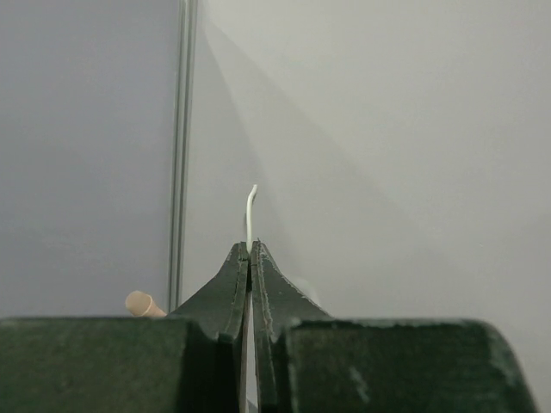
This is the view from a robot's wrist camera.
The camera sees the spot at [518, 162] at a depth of 0.492 metres.
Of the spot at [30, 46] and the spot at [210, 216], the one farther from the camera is the spot at [210, 216].
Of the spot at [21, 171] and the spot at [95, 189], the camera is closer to the spot at [21, 171].
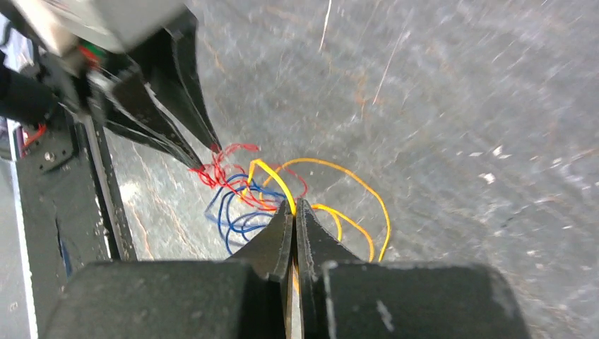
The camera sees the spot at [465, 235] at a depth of 0.253 metres.
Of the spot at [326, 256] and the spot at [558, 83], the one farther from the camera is the spot at [558, 83].
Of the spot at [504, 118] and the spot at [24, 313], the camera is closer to the spot at [504, 118].
